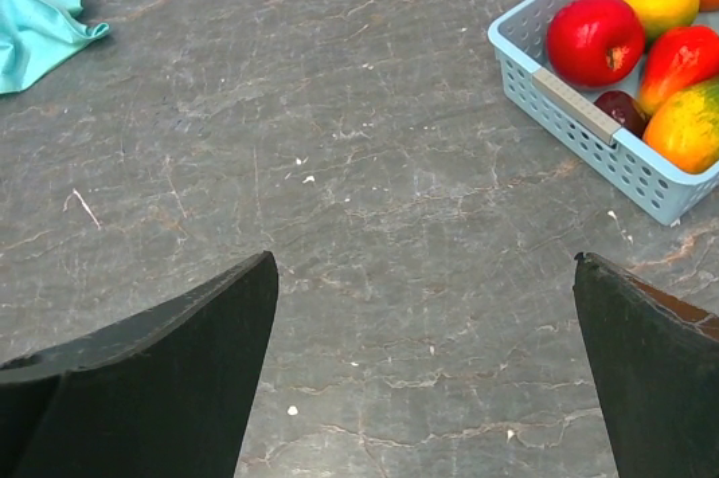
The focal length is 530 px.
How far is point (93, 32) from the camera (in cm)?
61.8
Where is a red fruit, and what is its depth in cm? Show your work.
Pixel: (596, 36)
Endpoints: (547, 40), (645, 40)
Apparent size = 645 - 547 = 98 px
Physical size ≈ 8.0 cm
Distance = focal length × physical size / apparent size = 530 × 8.0 / 98 = 43.3 cm
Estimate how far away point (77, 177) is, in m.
0.535
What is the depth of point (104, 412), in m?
0.070
